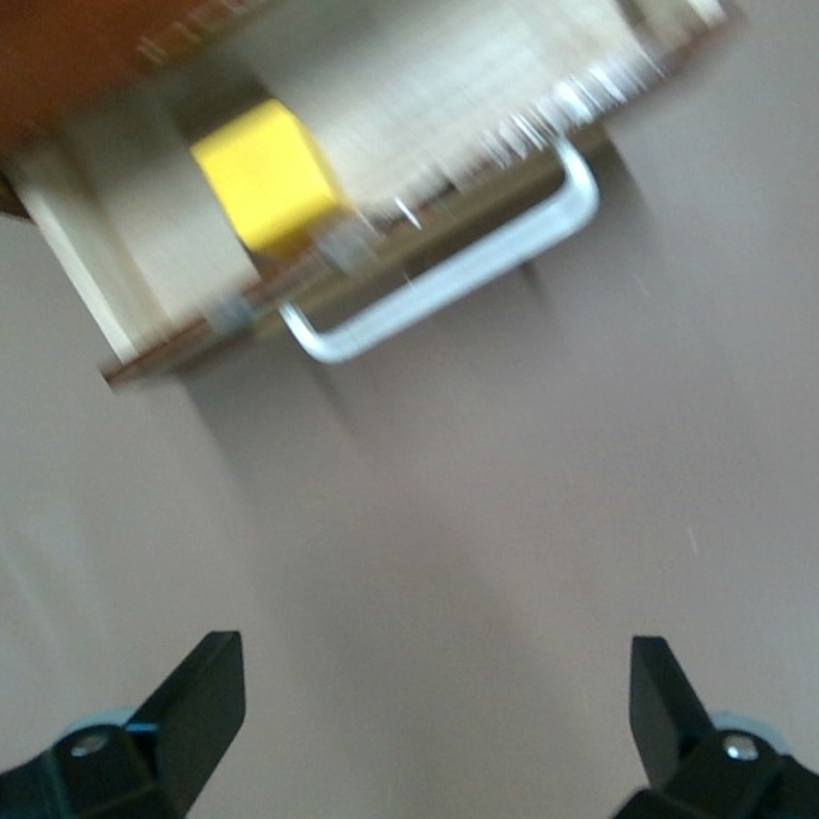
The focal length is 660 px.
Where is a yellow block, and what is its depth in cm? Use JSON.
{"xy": [265, 166], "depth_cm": 30.2}
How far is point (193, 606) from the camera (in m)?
0.51
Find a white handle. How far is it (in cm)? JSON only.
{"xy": [553, 220], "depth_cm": 30.3}
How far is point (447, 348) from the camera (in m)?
0.48
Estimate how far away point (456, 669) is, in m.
0.50
